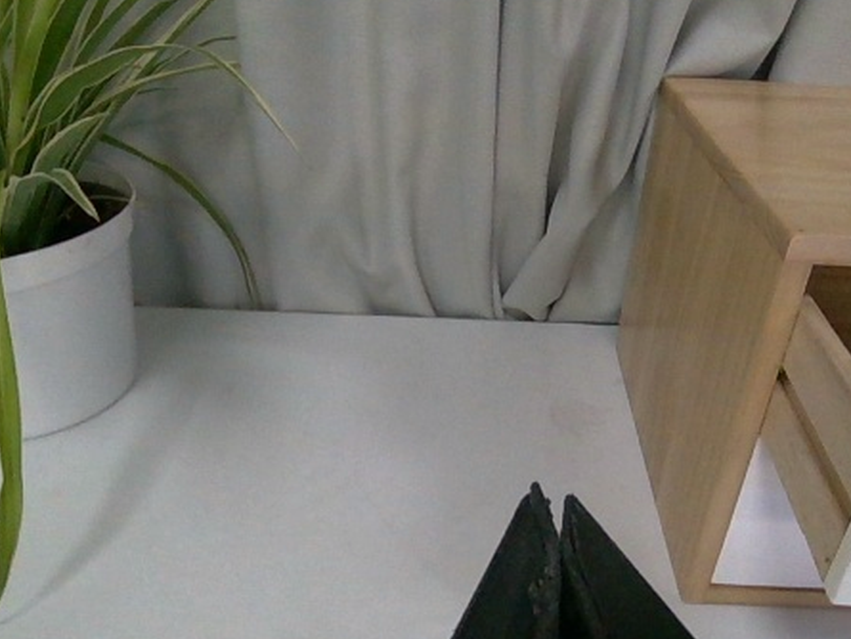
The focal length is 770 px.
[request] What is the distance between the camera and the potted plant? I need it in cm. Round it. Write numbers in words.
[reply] Forty centimetres
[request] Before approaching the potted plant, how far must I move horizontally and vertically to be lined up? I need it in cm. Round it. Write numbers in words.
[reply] Left: twenty-six centimetres, then up: two centimetres
